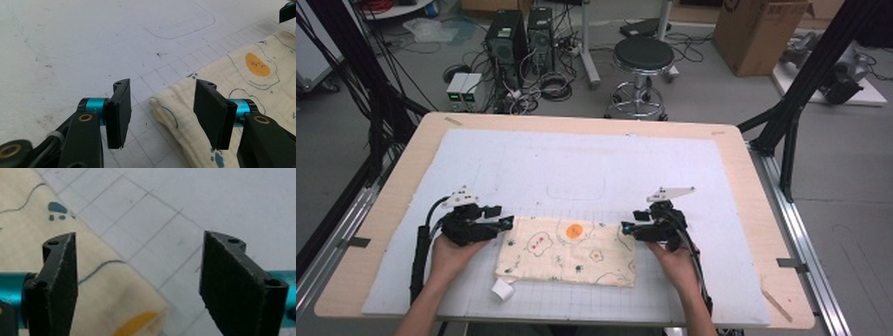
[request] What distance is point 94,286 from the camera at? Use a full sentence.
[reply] Looking through the camera, point 94,286 is about 4.8 inches away.
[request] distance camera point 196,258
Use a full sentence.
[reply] Point 196,258 appears at a camera distance of 5.5 inches.
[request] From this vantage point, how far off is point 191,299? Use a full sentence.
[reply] From where the picture was taken, point 191,299 is about 5.1 inches away.
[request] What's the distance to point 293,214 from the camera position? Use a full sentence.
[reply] Point 293,214 sits 5.7 inches from the camera.
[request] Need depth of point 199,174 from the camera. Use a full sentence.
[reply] The depth of point 199,174 is 6.4 inches.
